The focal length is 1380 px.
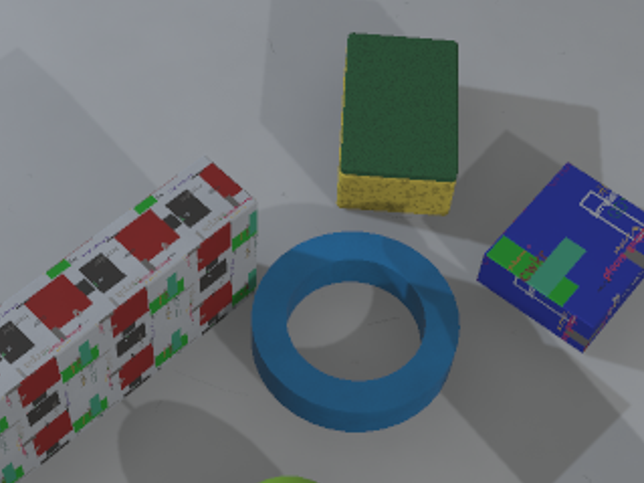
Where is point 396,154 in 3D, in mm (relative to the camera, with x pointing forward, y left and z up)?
(788, -42, 49)

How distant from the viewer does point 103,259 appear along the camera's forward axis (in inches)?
26.77

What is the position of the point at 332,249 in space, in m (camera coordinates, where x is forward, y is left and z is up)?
(0.770, -0.006, -0.005)

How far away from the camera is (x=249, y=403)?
742 mm

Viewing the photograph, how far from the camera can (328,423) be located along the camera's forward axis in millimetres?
730

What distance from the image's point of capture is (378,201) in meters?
0.804

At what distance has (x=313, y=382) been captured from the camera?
2.373ft

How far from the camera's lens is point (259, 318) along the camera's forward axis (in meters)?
0.743

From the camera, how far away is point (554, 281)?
2.491 ft

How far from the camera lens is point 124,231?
2.263 feet

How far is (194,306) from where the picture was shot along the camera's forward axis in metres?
0.730

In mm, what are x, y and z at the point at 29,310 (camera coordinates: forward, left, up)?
(662, 140, -33)

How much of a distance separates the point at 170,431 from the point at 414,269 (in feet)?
0.528
